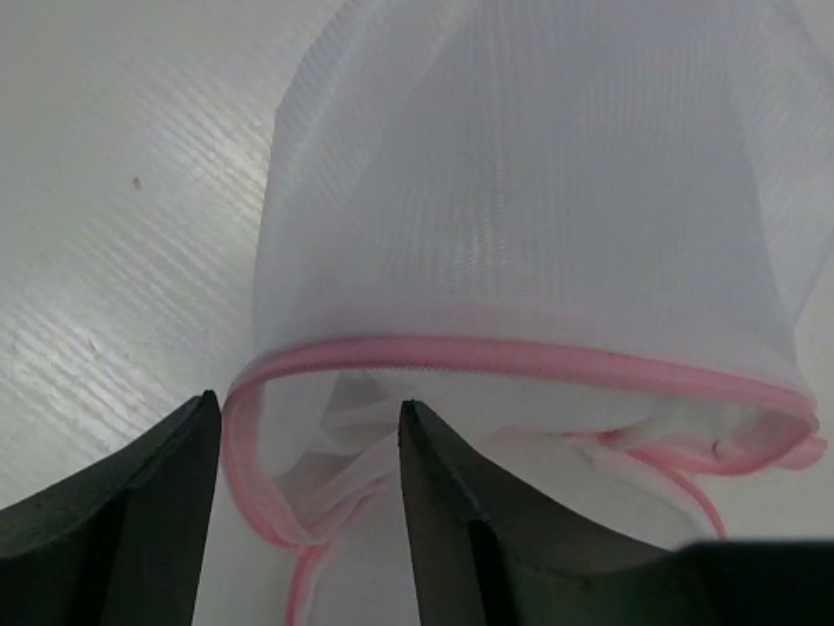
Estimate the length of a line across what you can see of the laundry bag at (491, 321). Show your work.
Real size ≈ 20.1 cm
Endpoints: (256, 280), (801, 375)
Size in the image = √((801 − 256)² + (375 − 280)²) = 553 px
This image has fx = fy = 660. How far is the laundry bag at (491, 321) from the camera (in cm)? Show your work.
Distance from the camera = focal length × real size / size in the image = 660 × 20.1 / 553 = 24.0 cm
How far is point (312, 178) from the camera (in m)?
0.218
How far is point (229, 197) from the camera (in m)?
0.219
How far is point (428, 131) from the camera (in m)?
0.217
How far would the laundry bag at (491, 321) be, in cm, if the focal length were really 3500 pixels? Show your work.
Distance from the camera = focal length × real size / size in the image = 3500 × 20.1 / 553 = 127.2 cm
